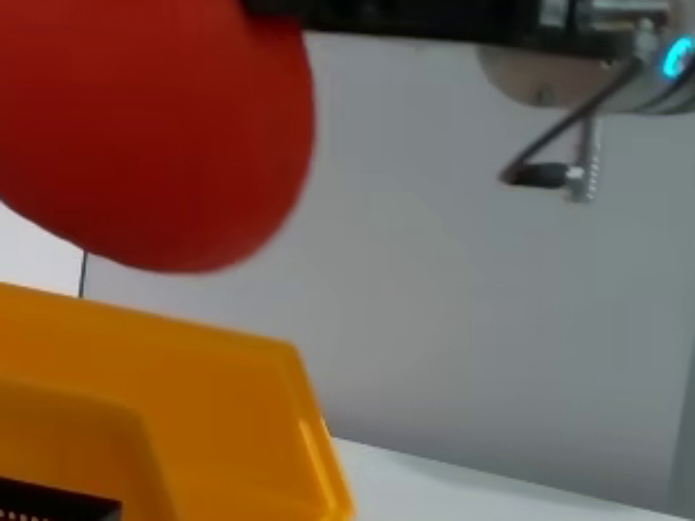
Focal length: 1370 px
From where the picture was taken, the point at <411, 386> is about 34.9 in away.
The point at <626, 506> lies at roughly 32.1 in from the camera.
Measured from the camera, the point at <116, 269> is 36.4 in away.
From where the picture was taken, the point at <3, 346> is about 22.1 in away.
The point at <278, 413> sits 21.0 in from the camera.
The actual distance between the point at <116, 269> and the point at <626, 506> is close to 14.4 in.
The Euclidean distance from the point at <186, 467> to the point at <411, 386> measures 14.2 in.
